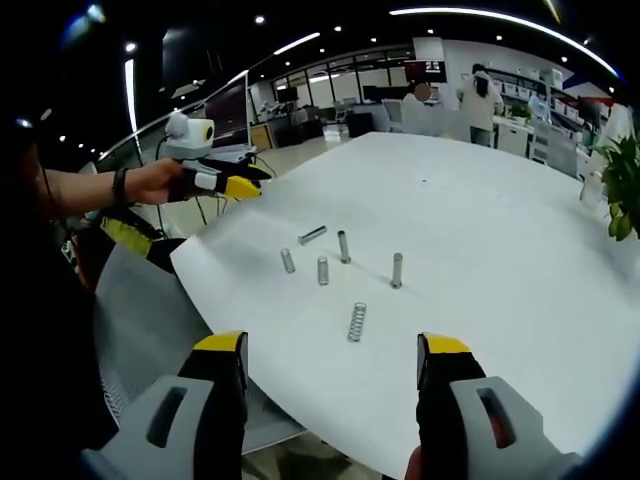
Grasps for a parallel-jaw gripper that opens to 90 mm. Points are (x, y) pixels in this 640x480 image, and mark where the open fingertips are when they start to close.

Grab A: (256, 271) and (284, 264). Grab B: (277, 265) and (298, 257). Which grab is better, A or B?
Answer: B

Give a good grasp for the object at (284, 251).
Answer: [[278, 265], [298, 258]]

